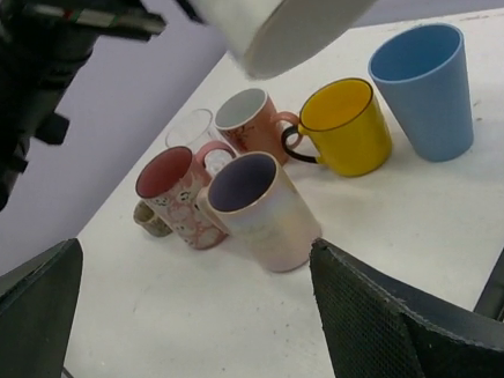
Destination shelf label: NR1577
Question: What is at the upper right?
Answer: It is a plain blue cup with no visible handle.

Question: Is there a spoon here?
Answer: No, there is no spoon in view.

Question: If I'm looking through this camera, how far away is the blue tumbler at pixel (x=420, y=90) (inches)? Roughly is fine. Answer in a sentence.
Answer: I'd estimate 17 in.

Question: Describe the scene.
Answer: Several mugs and cups in different colours stand on a white surface beside a pale wall. Dark gripper parts reach in from the edges, and a blurry white object hangs at the top.

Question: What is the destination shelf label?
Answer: The destination shelf label is NR1577.

